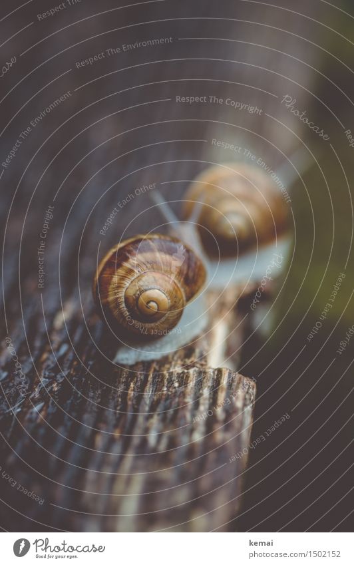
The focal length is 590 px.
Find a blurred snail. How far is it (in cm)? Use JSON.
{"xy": [242, 217], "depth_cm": 22.2}
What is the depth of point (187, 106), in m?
0.257
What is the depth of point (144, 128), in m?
0.246
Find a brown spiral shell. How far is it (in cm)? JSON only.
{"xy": [146, 284], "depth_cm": 17.8}
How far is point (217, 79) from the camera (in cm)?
26.6
